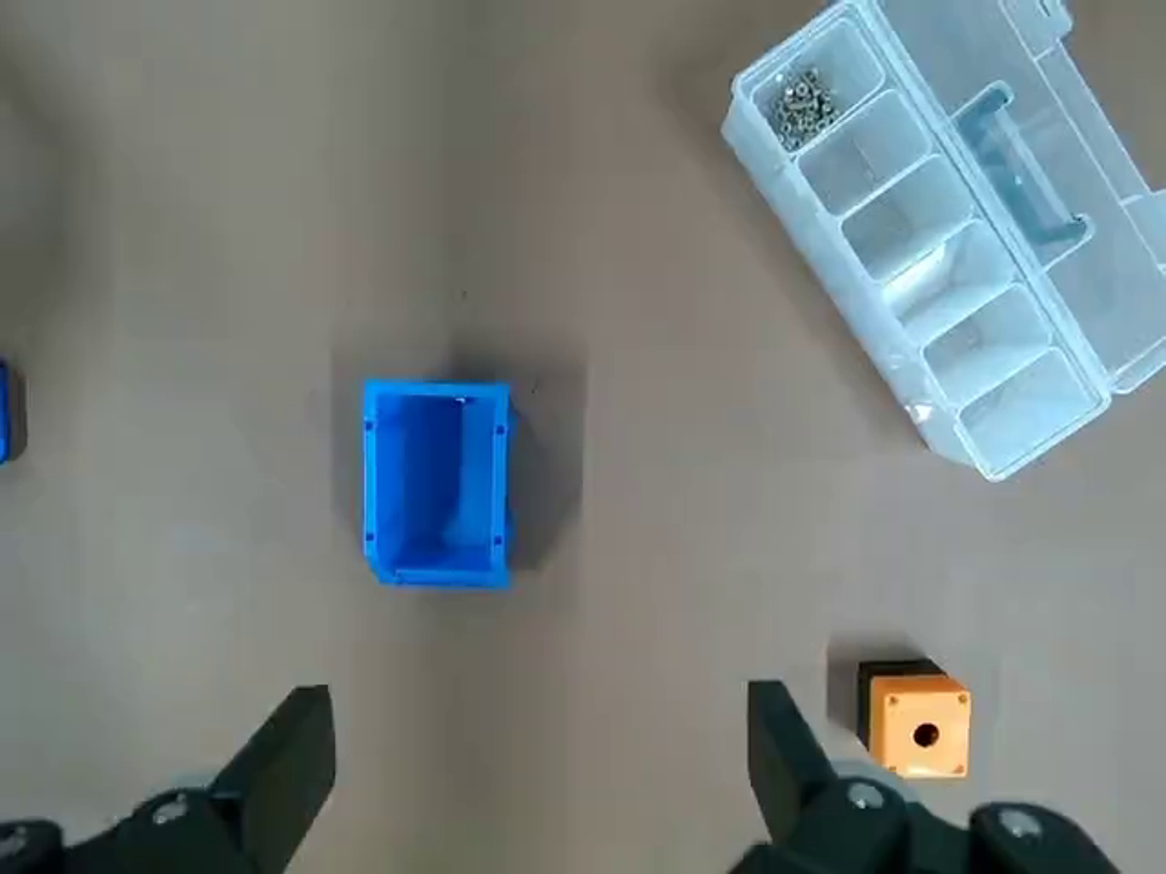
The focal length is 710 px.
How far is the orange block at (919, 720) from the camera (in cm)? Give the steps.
Real size ~ 8.6 cm
Edges: (919, 676), (919, 778)
Apparent size = 778 - 676 = 102 px
Depth = focal length * real size / apparent size = 710 * 8.6 / 102 = 59.9 cm
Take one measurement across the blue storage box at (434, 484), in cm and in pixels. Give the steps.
Real size ~ 11.0 cm
Edges: (365, 484), (505, 484)
Apparent size = 505 - 365 = 140 px
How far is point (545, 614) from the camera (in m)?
0.649
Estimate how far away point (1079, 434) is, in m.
0.621
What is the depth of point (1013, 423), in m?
0.548
